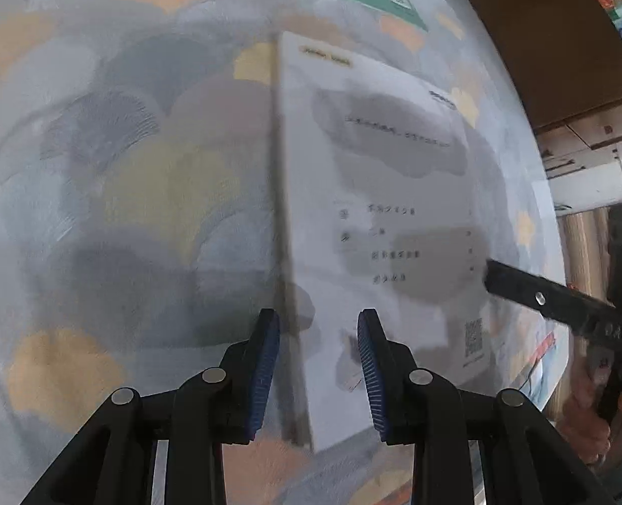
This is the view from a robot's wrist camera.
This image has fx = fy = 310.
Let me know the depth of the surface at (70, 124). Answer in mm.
86 millimeters
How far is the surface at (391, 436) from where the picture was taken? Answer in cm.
6.7 centimeters
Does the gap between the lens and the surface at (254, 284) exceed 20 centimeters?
no
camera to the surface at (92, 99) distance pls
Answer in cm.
9.1 centimeters
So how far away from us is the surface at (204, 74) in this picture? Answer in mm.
117 millimeters
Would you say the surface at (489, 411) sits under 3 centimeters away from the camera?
no
